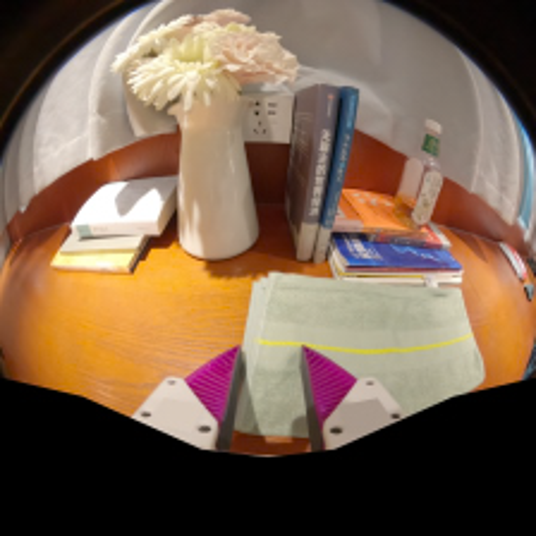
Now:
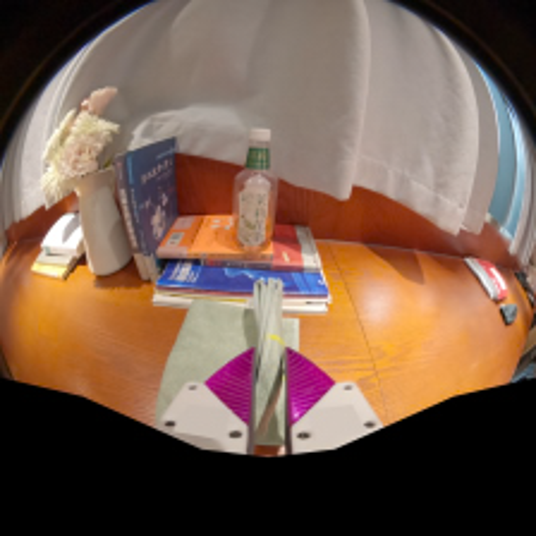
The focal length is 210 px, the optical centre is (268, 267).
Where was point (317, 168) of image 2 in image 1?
[456, 165]
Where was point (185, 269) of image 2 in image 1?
[357, 245]
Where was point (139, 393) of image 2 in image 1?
hidden
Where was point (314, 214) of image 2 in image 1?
hidden
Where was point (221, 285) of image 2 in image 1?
[403, 263]
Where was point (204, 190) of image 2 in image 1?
hidden
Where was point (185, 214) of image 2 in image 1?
hidden
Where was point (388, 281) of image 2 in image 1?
[472, 258]
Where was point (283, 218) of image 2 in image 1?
hidden
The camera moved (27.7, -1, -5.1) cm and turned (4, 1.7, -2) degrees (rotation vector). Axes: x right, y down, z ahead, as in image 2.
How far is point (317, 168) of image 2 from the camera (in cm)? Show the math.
Match in image 1: (456, 165)
Lens distortion: too large to triangulate
Depth ~ 29.4 cm
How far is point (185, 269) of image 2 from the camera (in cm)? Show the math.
Match in image 1: (357, 245)
Lens distortion: too large to triangulate
Depth ~ 35.2 cm
